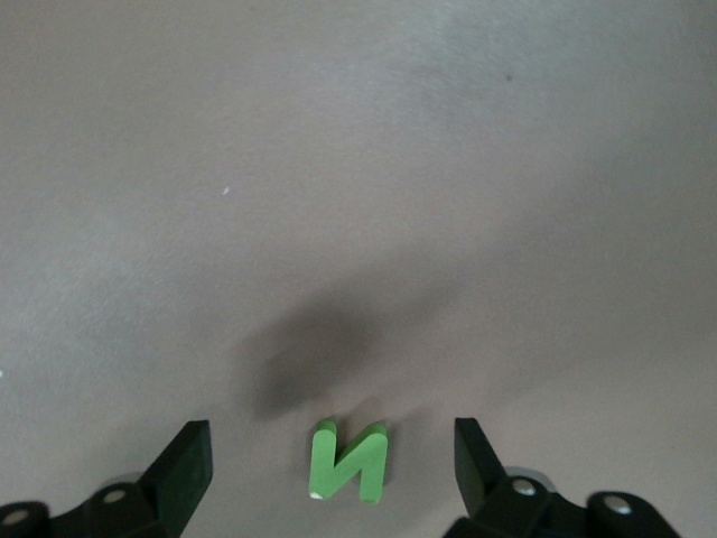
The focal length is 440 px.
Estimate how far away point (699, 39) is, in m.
0.15
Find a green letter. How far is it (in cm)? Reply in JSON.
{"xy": [364, 454], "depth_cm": 17.3}
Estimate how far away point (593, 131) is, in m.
0.16
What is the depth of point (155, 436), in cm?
17.5
